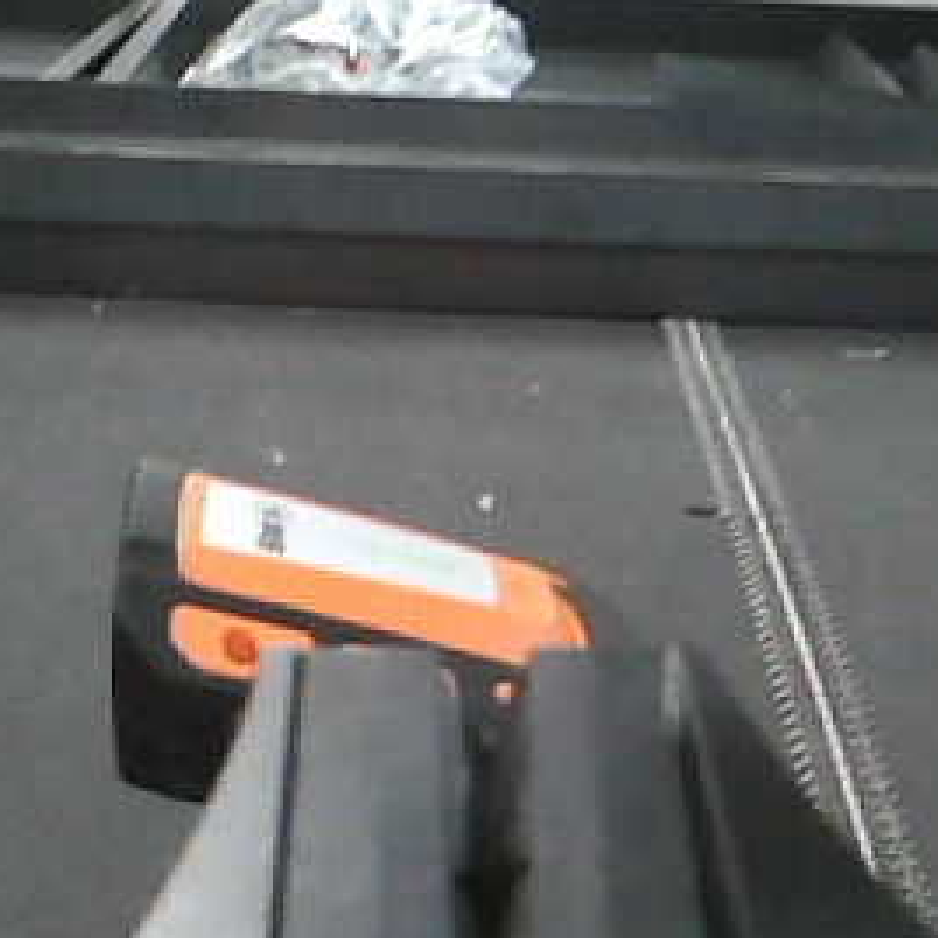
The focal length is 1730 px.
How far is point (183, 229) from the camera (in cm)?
89.0
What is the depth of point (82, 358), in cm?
82.7
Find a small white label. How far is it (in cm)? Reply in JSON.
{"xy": [246, 519], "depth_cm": 31.1}
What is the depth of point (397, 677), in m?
0.108
